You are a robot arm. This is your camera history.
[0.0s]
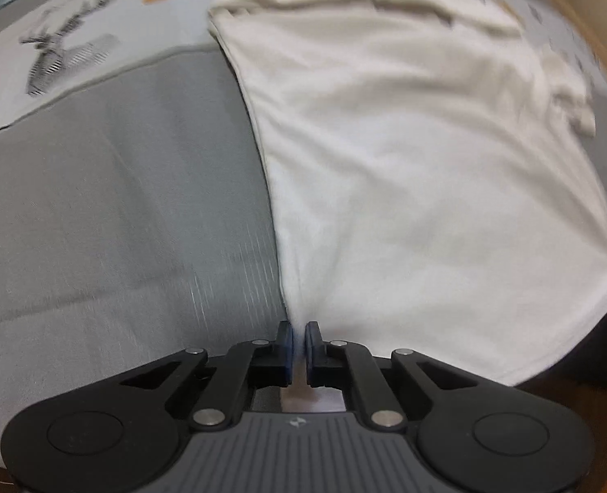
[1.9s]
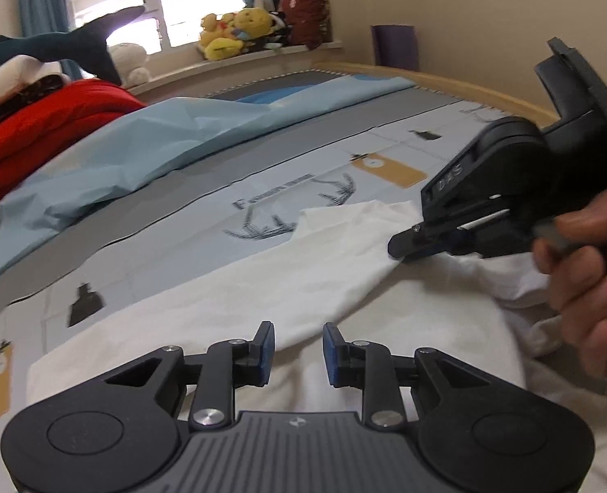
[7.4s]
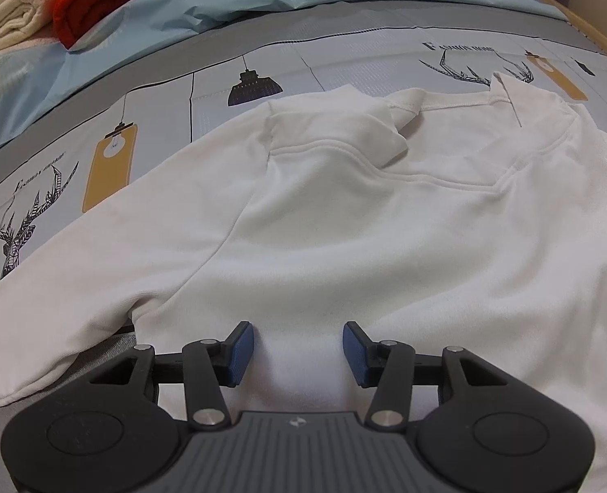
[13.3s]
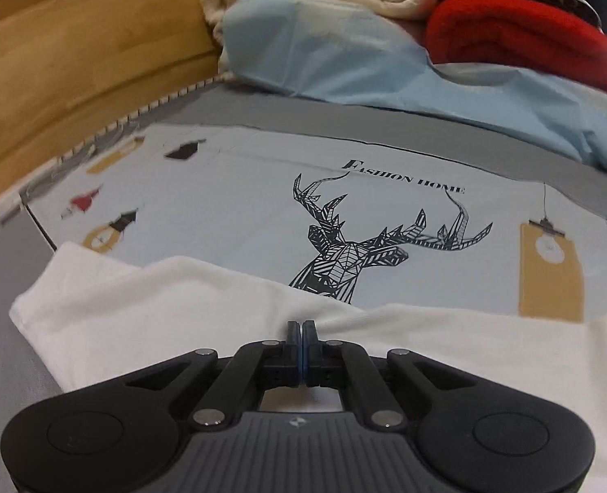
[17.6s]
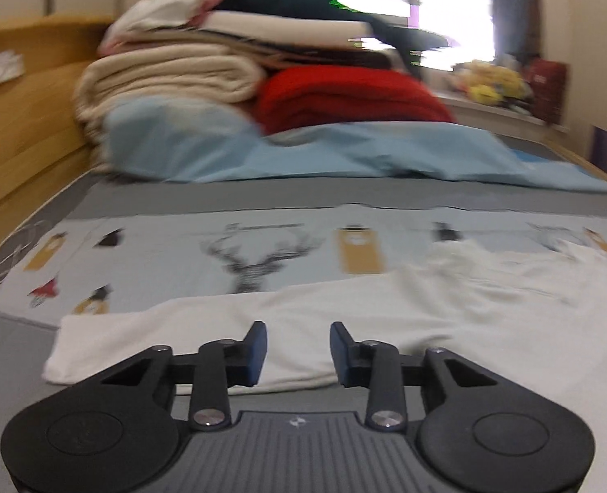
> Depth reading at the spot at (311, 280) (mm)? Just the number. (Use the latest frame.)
408
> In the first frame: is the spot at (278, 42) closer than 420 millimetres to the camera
yep
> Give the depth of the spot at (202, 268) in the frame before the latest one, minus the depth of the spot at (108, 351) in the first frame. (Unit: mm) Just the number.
49
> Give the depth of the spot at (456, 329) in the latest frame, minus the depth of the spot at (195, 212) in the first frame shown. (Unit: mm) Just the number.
125
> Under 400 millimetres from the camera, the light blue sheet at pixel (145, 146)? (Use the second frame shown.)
nope
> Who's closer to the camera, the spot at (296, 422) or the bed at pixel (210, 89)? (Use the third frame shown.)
spot at (296, 422)
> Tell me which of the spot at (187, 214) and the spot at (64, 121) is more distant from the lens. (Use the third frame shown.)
spot at (64, 121)
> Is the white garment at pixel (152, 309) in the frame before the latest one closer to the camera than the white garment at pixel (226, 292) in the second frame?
yep
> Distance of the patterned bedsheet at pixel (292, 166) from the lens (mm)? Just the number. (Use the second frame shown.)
488
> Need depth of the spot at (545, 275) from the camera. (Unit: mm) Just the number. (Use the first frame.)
208
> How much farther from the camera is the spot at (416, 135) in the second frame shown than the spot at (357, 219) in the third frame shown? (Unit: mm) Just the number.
344
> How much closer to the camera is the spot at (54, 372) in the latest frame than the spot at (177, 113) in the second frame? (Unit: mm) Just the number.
284
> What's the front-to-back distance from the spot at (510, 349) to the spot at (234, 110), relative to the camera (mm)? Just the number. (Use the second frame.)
464
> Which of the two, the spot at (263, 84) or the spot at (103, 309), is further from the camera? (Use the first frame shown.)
spot at (263, 84)
